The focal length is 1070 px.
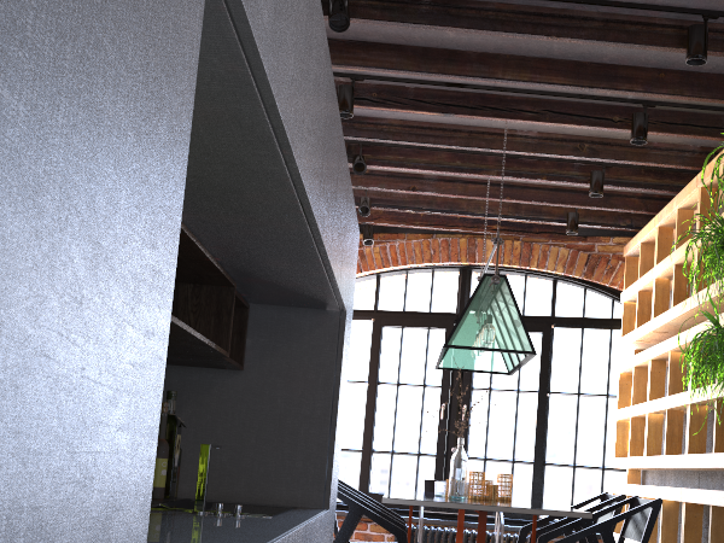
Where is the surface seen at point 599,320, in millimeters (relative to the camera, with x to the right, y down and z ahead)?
(1725, 353, 7680)

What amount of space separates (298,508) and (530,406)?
41.7m

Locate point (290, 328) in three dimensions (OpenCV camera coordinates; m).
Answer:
(-0.26, 0.21, 3.93)

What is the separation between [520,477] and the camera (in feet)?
144

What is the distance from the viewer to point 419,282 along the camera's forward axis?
45651mm

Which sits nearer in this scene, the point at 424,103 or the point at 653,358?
the point at 424,103

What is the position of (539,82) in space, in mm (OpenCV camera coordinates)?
(793, -839, 4777)

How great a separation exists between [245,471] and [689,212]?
3343mm

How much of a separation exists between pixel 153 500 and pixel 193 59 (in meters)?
2.64

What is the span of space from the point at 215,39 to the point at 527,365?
4407 cm

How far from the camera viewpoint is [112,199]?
85 cm

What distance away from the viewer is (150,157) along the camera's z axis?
0.96 m

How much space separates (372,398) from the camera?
8.13 m

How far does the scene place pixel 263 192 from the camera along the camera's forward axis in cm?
230

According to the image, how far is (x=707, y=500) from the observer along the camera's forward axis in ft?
15.9

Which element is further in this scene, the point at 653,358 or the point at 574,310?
the point at 574,310

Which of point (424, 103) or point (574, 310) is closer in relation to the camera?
point (424, 103)

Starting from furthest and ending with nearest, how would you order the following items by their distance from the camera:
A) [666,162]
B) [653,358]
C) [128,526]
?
[653,358], [666,162], [128,526]

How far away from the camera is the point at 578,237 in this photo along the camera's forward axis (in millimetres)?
7743

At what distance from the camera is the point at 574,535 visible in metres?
4.74

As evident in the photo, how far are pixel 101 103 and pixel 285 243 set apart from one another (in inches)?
78.5

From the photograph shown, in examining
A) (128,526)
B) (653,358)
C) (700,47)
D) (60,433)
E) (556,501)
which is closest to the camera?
(60,433)

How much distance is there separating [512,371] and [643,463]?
1.00 meters
